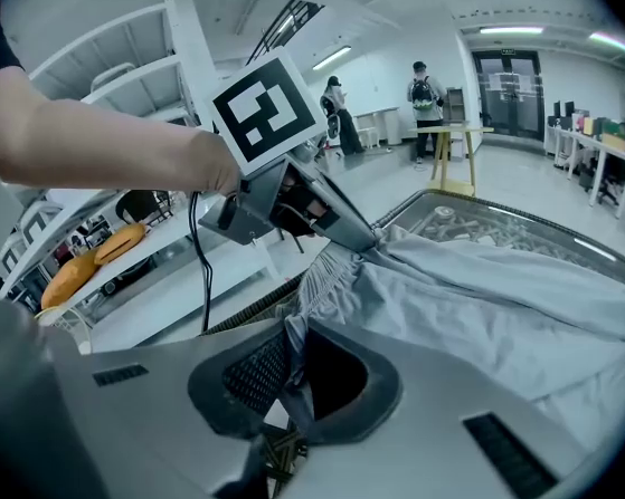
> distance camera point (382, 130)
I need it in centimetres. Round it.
298 cm
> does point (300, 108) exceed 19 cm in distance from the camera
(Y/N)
N
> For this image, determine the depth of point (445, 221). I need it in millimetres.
225 mm
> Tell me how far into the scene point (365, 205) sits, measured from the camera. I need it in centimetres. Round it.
175 cm
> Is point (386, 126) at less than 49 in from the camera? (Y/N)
N
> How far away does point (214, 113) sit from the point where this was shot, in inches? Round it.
3 in
